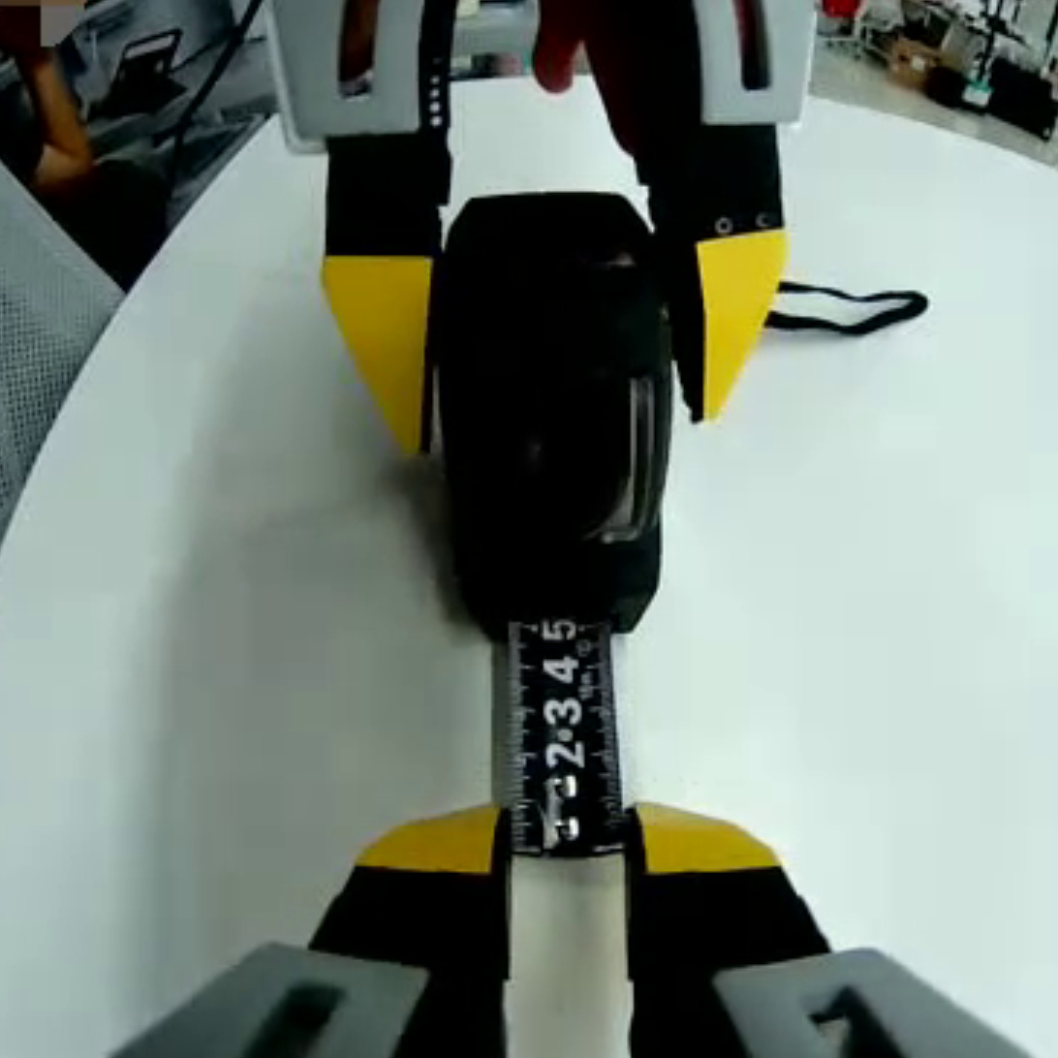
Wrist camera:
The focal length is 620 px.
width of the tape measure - 2.2 cm.
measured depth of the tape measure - 13.8 cm.
